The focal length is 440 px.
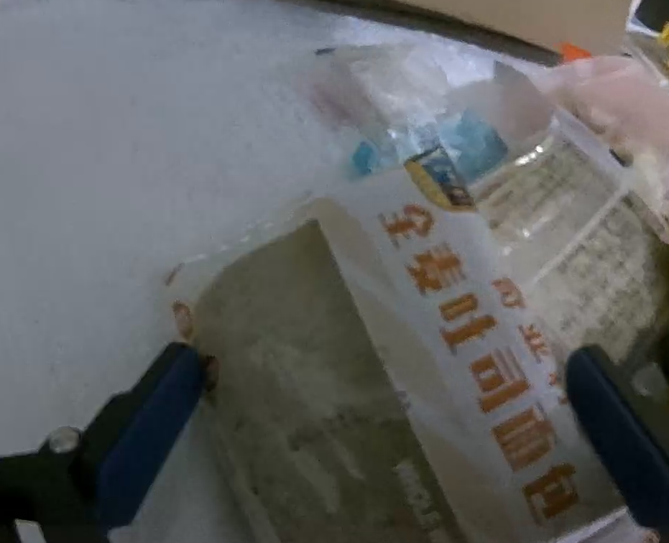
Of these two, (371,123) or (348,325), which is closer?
(348,325)

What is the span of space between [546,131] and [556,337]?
9.0cm

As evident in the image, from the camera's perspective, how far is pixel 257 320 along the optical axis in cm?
11.2

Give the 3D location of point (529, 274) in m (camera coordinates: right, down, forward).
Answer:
(0.061, 0.002, 0.128)

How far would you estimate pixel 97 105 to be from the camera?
0.172 meters

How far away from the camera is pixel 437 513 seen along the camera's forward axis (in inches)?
3.41

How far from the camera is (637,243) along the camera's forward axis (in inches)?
5.20

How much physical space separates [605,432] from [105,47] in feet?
0.872

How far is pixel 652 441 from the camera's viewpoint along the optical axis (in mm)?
62

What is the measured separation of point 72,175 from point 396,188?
129 mm

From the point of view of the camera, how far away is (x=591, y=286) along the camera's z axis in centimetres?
12.6

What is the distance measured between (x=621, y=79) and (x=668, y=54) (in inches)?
10.28

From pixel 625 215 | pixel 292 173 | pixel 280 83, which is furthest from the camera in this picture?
pixel 280 83

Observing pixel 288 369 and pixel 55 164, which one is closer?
pixel 288 369

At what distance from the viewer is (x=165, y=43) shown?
0.203 m

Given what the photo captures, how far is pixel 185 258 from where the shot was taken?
0.478 ft

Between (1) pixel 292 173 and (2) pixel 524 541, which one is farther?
(1) pixel 292 173

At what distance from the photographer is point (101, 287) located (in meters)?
0.133

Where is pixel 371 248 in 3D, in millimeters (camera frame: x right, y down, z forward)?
(9, -6, 108)

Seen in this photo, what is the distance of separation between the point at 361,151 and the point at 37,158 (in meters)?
0.140

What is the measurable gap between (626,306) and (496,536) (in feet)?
0.286

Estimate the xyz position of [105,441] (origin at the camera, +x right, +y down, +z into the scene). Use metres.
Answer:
(-0.044, 0.033, 0.071)

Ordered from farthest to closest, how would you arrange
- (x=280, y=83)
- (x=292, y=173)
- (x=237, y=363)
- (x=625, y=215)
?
1. (x=280, y=83)
2. (x=292, y=173)
3. (x=625, y=215)
4. (x=237, y=363)
